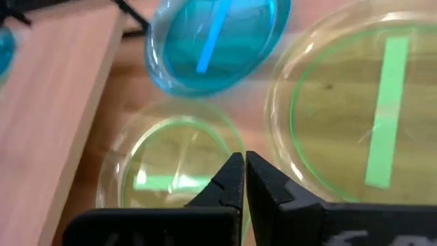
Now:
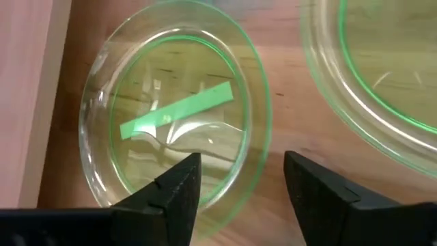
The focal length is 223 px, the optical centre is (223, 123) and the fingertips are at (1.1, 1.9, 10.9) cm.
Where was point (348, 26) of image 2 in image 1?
[294, 121]
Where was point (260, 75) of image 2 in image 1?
[238, 150]
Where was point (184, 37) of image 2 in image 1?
[184, 123]
